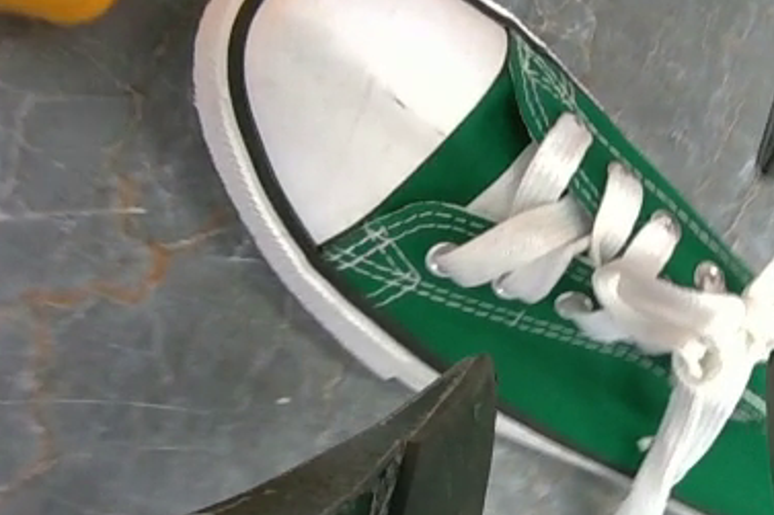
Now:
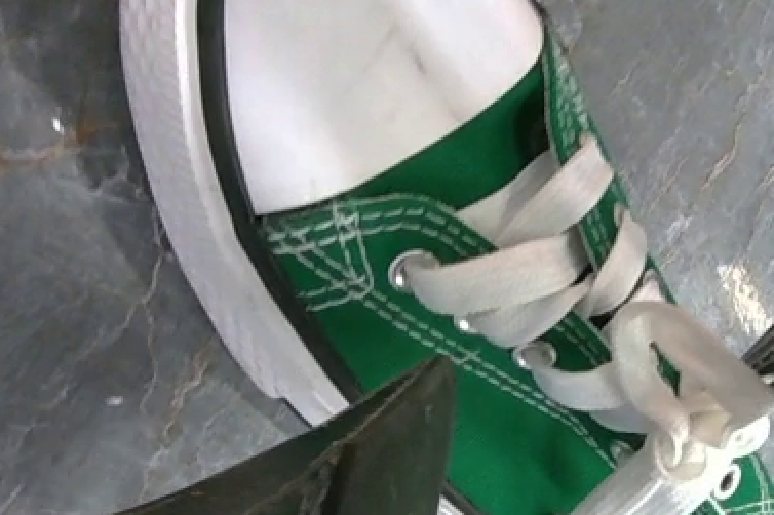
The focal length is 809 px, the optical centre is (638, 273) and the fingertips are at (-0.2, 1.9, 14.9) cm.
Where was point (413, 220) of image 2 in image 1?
[427, 220]
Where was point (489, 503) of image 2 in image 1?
[585, 439]
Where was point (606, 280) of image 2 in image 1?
[604, 228]
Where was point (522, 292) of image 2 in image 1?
[524, 255]
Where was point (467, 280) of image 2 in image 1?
[473, 255]
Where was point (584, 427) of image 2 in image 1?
[633, 355]
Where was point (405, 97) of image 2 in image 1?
[394, 130]
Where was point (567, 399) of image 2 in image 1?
[603, 333]
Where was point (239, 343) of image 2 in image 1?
[344, 342]
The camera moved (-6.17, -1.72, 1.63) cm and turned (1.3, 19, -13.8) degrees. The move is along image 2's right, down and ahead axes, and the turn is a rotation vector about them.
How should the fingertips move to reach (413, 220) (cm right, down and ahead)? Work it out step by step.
In image 1: (427, 220)
Lens distortion: small
With the camera's turn undone = (427, 220) rotated by (-1.3, -19, 13.8) degrees = (125, 139)
Disparity in x = 125 - 413 = -288 px
Pixels from centre = 125 - 638 = -513 px
Depth = (focal length * move right - pixels from centre * move ahead) / disparity = (809 * (-6.17) - (-513) * 1.63) / (-288) = (-4991.53 - (-836.19)) / (-288) = -4155.34 / (-288) = 14.4 cm
Right of the camera = (x - centre x) * depth / focal length = (413 - 638) * 14.4 / 809 = -4.0 cm
Down from the camera = (y - centre y) * depth / focal length = (220 - 273) * 14.4 / 809 = -0.9 cm
Offset = (right, down, depth) - fingertips = (-4.0, -0.9, 14.4) - (-0.2, 1.9, 14.9) = (-3.8, -2.8, -0.5) cm
Would closing now pinch that exact spot? no
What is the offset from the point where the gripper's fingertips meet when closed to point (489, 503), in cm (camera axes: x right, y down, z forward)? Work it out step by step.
In image 1: (585, 439)
Lens distortion: small
With the camera's turn undone = (585, 439) rotated by (-1.3, -19, 13.8) degrees = (254, 421)
Disparity in x = 254 - 489 = -235 px
Pixels from centre = 254 - 638 = -384 px
Depth = (focal length * move right - pixels from centre * move ahead) / disparity = (809 * (-6.17) - (-384) * 1.63) / (-235) = (-4991.53 - (-625.92)) / (-235) = -4365.61 / (-235) = 18.6 cm
Right of the camera = (x - centre x) * depth / focal length = (489 - 638) * 18.6 / 809 = -3.4 cm
Down from the camera = (y - centre y) * depth / focal length = (503 - 273) * 18.6 / 809 = 5.3 cm
Offset = (right, down, depth) - fingertips = (-3.4, 5.3, 18.6) - (-0.2, 1.9, 14.9) = (-3.2, 3.4, 3.7) cm
Would closing now pinch that exact spot? no
